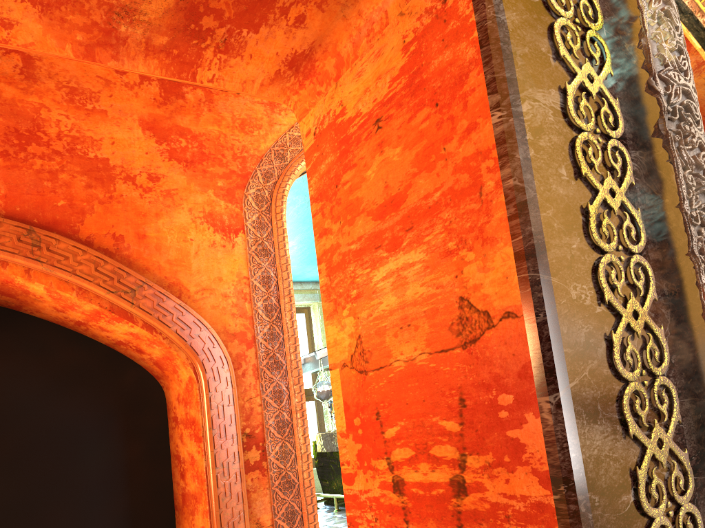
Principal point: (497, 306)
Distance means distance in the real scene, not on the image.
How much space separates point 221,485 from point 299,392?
0.76 metres

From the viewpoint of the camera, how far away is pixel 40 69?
11.8 ft

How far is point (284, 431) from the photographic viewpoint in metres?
4.07

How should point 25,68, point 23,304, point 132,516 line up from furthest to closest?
point 132,516, point 23,304, point 25,68

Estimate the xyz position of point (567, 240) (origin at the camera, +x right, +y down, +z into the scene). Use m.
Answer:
(0.18, -0.17, 1.47)

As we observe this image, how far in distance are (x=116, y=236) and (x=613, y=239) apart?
11.2ft

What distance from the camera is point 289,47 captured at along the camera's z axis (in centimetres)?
197

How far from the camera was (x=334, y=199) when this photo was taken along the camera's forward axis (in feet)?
6.91

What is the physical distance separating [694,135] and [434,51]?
0.82 metres

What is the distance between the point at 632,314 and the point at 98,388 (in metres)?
4.09

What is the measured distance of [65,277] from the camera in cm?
344

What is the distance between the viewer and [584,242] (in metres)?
1.52

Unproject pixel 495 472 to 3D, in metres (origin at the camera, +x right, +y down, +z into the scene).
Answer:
(0.01, 0.42, 1.49)

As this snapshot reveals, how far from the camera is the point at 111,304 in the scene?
3578 millimetres

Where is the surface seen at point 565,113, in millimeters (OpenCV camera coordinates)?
(184, -518, 1579)

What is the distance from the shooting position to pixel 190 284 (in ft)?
12.8

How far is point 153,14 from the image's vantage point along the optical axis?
171 centimetres

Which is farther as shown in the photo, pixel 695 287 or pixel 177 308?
pixel 177 308

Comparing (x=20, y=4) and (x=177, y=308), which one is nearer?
(x=20, y=4)

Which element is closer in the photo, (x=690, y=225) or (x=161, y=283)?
(x=690, y=225)

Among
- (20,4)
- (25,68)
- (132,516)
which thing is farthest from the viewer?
(132,516)

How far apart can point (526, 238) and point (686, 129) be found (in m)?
0.73

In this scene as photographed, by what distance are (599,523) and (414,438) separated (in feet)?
2.11
